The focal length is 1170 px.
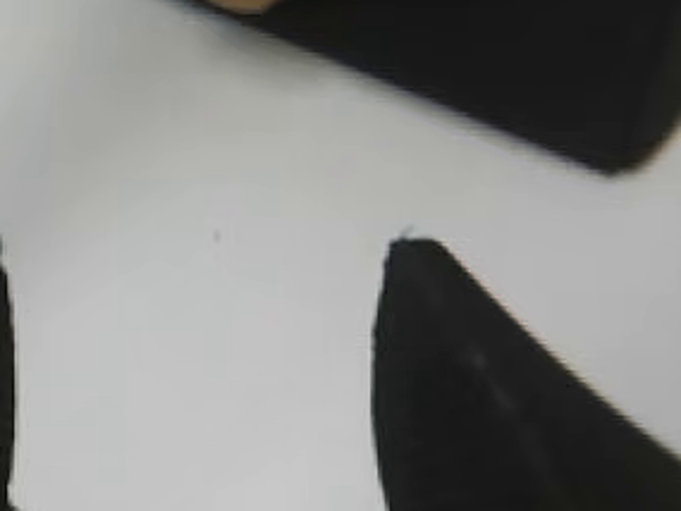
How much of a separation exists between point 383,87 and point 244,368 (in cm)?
10.8

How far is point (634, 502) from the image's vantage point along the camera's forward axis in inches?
3.18

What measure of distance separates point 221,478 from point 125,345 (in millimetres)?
52

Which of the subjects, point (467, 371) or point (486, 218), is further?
point (486, 218)

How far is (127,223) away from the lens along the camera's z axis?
388 mm

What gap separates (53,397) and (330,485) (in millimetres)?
90

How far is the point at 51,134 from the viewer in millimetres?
404

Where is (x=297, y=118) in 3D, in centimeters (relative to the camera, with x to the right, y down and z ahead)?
(-1.4, -4.7, 39.9)

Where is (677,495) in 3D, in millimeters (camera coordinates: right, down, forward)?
(21, 15, 82)

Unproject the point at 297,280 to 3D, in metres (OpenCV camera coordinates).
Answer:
(-0.014, 0.008, 0.376)

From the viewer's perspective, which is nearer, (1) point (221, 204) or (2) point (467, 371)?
(2) point (467, 371)

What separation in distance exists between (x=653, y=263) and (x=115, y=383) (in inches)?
6.58

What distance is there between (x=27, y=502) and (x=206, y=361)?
6.7 cm

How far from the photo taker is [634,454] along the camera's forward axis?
8.7cm

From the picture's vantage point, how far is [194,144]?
398 millimetres

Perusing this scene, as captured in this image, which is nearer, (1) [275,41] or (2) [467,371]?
(2) [467,371]

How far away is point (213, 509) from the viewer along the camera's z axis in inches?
13.77

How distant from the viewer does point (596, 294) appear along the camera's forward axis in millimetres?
367

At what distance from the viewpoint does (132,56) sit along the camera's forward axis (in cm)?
41.4

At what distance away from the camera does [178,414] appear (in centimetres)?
36.2

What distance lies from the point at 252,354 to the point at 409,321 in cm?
26.3
